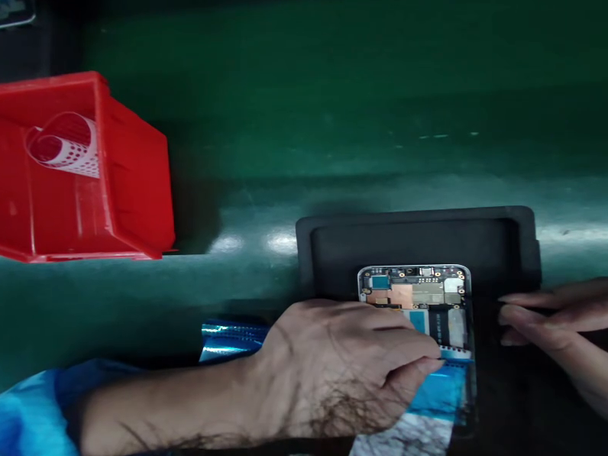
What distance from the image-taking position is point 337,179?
0.194m

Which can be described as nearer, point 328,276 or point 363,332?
point 363,332

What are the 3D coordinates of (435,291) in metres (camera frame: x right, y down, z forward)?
(0.092, 0.059, 0.168)

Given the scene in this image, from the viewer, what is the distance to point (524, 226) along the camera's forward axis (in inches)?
6.37

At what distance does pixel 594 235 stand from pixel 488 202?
7.9 cm

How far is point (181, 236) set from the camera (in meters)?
0.201

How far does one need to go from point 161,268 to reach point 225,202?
0.307 feet

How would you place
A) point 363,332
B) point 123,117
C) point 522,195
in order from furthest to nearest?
point 522,195 → point 123,117 → point 363,332

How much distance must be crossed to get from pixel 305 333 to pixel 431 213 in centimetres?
13.2

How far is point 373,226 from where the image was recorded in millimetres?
179

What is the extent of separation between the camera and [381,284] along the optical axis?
17.4cm

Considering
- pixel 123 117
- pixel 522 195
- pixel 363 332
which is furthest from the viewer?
pixel 522 195

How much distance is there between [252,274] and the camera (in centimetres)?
19.6

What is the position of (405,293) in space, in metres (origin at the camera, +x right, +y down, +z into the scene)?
(0.072, 0.062, 0.170)

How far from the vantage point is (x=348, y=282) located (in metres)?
0.178

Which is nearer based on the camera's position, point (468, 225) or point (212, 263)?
point (468, 225)

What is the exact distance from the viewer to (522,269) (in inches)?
6.35

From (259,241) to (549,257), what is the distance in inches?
8.56

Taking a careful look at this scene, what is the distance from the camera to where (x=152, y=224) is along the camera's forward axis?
168 mm

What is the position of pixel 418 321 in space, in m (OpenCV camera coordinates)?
(0.083, 0.090, 0.172)

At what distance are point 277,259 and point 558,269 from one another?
20.8 cm

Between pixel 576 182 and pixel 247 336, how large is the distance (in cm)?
28.1
